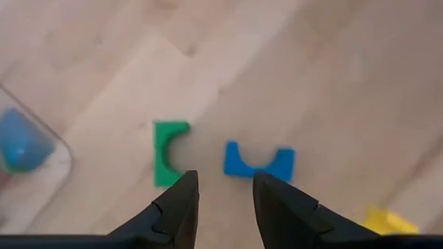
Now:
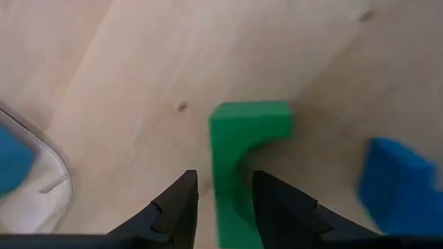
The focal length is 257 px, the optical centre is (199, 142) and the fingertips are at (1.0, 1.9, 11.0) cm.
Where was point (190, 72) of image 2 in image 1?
[154, 109]
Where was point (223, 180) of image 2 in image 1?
[158, 154]
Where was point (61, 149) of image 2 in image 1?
[70, 146]
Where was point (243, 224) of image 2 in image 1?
[165, 171]
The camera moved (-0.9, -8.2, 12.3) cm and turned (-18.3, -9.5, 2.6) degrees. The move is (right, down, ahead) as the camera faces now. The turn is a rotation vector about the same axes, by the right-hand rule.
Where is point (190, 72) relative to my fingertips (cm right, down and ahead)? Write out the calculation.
In image 1: (154, 109)
Lens distortion: small
Without the rotation = (154, 109) rotated by (18.3, 9.5, -2.6) degrees = (192, 21)
Disparity in y = 21 - 72 = -51 px
Pixels from centre = 21 - 142 = -121 px
Depth = (focal length × move down - pixels from centre × move ahead) / disparity = (257 × (-8.2) - (-121) × 12.3) / (-51) = (-2107.4 - (-1488.3)) / (-51) = -619.1 / (-51) = 12.1 cm
Right of the camera = (x - centre x) × depth / focal length = (190 - 199) × 12.1 / 257 = -0.4 cm
Down from the camera = (y - centre y) × depth / focal length = (72 - 142) × 12.1 / 257 = -3.3 cm
Offset = (right, down, depth) - fingertips = (-0.4, -3.3, 12.1) - (1.0, 1.9, 11.0) = (-1.4, -5.2, 1.1) cm
Between the fingers? no
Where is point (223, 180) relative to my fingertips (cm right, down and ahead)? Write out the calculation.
In image 1: (158, 154)
Lens distortion: small
Without the rotation = (158, 154) rotated by (18.3, 9.5, -2.6) degrees = (199, 71)
Disparity in y = 71 - 180 = -109 px
Pixels from centre = 71 - 142 = -71 px
Depth = (focal length × move down - pixels from centre × move ahead) / disparity = (257 × (-8.2) - (-71) × 12.3) / (-109) = (-2107.4 - (-873.3)) / (-109) = -1234.1 / (-109) = 11.3 cm
Right of the camera = (x - centre x) × depth / focal length = (223 - 199) × 11.3 / 257 = 1.1 cm
Down from the camera = (y - centre y) × depth / focal length = (180 - 142) × 11.3 / 257 = 1.7 cm
Offset = (right, down, depth) - fingertips = (1.1, 1.7, 11.3) - (1.0, 1.9, 11.0) = (0.1, -0.2, 0.3) cm
Between the fingers? yes
